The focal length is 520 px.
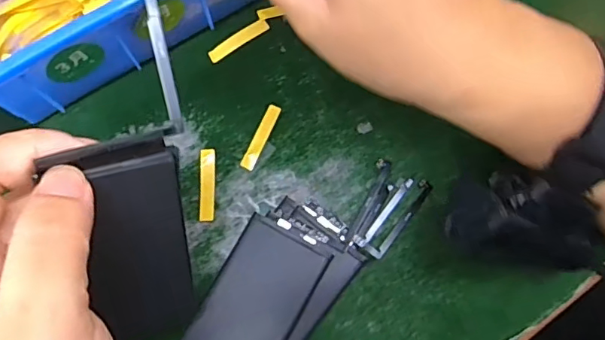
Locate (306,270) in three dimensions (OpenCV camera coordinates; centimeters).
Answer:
(0.2, 4.8, 25.0)

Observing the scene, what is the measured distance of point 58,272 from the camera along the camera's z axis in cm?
13.7

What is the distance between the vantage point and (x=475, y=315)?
0.260 m

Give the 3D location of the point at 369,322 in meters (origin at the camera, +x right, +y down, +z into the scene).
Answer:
(0.034, 0.076, 0.260)

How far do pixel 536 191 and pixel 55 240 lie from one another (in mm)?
179

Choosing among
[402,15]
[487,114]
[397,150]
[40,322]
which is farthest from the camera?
[397,150]

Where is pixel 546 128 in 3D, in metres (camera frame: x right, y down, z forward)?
(0.092, -0.016, 0.196)

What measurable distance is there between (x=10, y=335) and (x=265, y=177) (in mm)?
164

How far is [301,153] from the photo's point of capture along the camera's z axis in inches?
11.16

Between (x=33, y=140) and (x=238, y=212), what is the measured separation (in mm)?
131

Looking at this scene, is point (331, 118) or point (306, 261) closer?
point (306, 261)

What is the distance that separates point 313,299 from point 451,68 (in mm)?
126

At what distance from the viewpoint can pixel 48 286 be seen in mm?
135

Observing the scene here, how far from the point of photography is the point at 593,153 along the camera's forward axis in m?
0.203

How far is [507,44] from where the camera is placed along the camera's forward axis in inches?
7.57

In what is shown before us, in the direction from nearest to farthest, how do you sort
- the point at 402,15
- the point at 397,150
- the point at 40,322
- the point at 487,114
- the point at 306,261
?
the point at 40,322 → the point at 402,15 → the point at 487,114 → the point at 306,261 → the point at 397,150

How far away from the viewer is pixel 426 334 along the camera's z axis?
0.258 metres

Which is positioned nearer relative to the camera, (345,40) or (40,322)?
(40,322)

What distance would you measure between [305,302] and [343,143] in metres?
0.089

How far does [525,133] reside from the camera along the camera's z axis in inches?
7.78

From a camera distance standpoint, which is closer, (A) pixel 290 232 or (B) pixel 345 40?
(B) pixel 345 40

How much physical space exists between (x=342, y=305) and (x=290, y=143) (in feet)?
0.295

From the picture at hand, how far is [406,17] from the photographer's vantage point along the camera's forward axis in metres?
0.176
